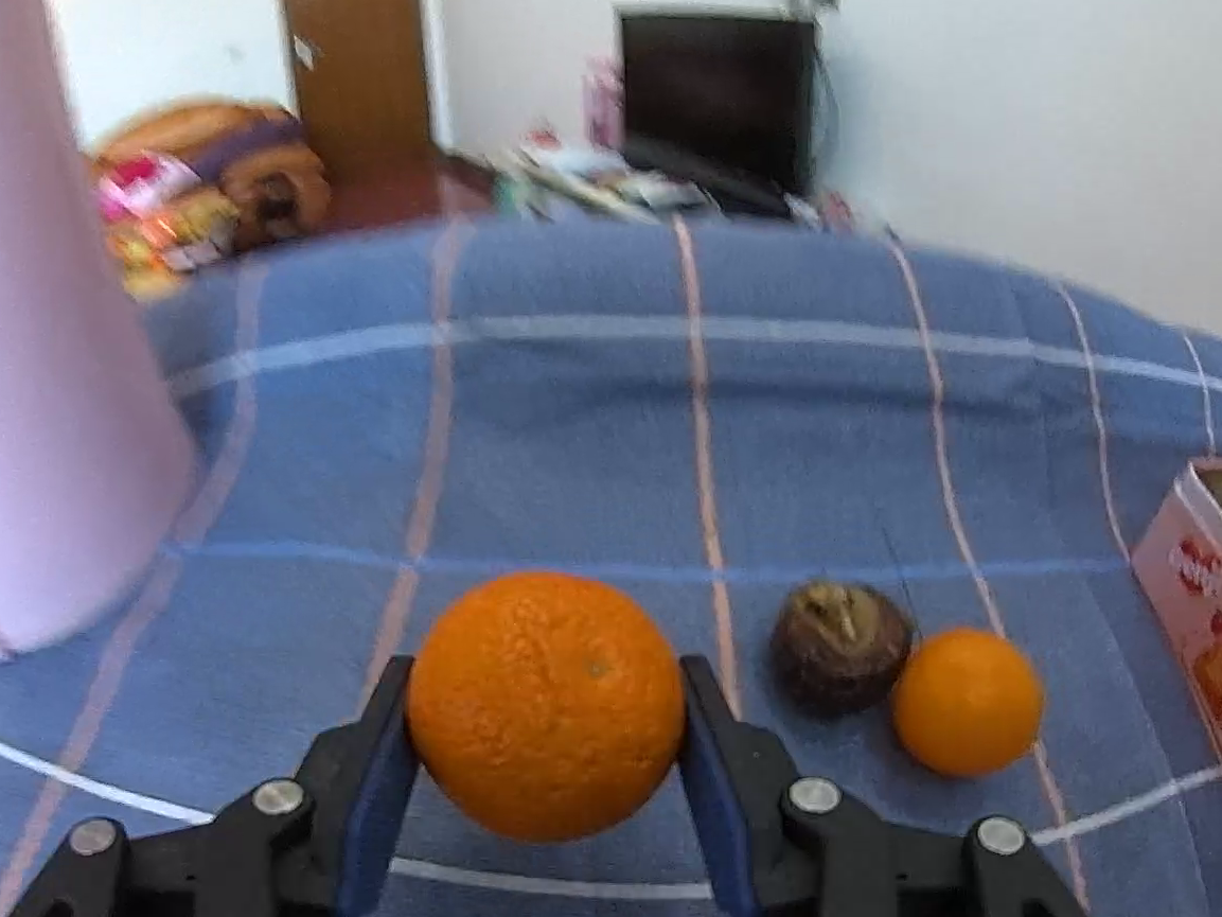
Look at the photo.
If a robot misplaced the small orange at column 544, row 694 onto the fruit at column 838, row 637's location, which direction in the image fixes it, right or left?
Left
A vertical partition drawn in the image halfway between the small orange at column 544, row 694 and the fruit at column 838, row 637 splits the picture in two. Which part holds the small orange at column 544, row 694: left or right?
Left
Flicking between left and right images of a stereo camera here, which would appear to jump more: the fruit at column 838, row 637 or the small orange at column 544, row 694?
The small orange
